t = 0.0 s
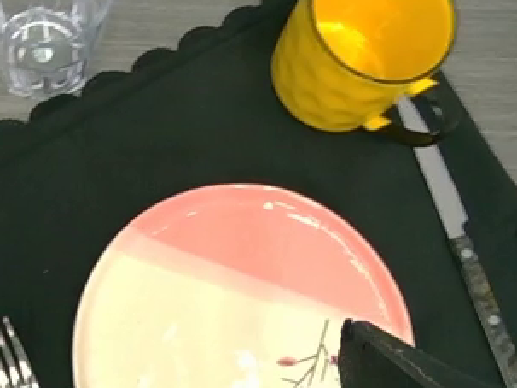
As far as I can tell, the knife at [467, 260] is 463 mm from the camera.
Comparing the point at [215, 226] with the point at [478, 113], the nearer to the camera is the point at [215, 226].
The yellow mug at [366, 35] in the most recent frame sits 459 mm from the camera.
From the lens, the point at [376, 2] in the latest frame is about 433 mm away.
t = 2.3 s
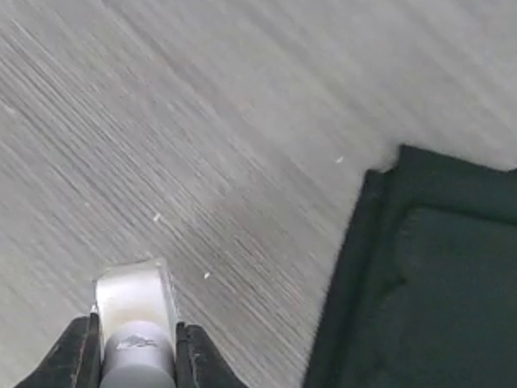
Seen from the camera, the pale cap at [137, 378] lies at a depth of 121 mm.
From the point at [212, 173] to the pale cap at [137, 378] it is 189 mm.
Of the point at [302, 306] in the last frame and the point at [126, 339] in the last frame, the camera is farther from the point at [302, 306] in the last frame.
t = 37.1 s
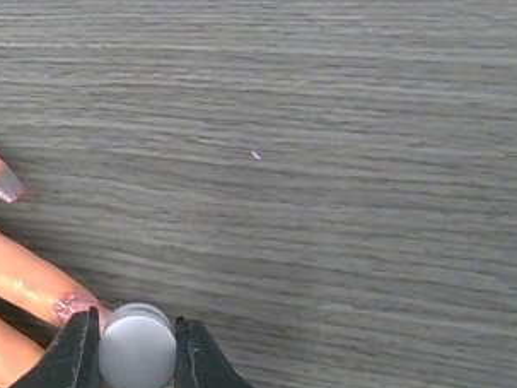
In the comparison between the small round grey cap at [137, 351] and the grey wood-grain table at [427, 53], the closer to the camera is the small round grey cap.
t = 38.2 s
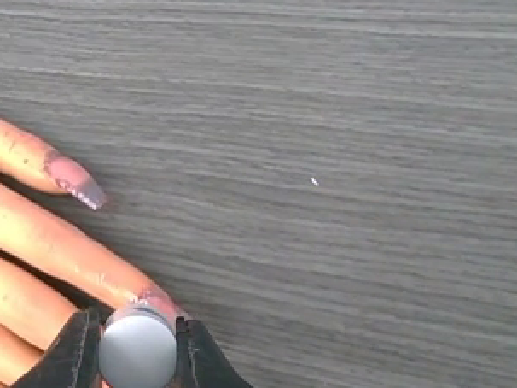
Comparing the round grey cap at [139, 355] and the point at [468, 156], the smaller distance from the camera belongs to the round grey cap at [139, 355].
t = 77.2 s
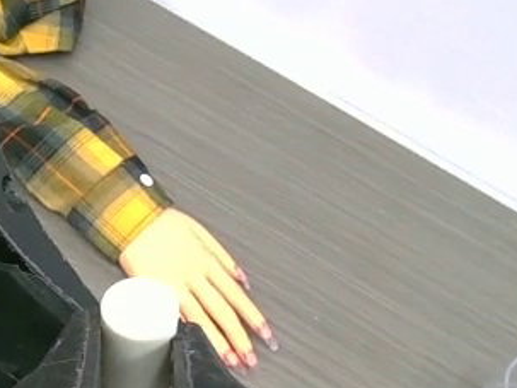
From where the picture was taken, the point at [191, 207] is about 621 mm away.
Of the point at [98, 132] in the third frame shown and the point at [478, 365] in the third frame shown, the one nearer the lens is the point at [478, 365] in the third frame shown.
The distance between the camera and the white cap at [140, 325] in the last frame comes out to 125 mm.
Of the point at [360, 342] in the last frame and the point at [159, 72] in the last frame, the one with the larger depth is the point at [159, 72] in the last frame.
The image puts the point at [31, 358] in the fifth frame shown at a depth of 158 mm.
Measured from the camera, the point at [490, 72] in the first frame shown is 525 mm away.
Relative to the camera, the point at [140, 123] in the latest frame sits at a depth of 665 mm.
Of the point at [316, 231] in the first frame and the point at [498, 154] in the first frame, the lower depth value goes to the point at [316, 231] in the first frame.
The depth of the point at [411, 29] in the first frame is 424 mm.
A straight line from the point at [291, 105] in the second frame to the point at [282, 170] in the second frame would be 29 mm long.
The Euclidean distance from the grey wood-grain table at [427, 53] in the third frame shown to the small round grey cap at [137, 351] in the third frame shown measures 110 mm.
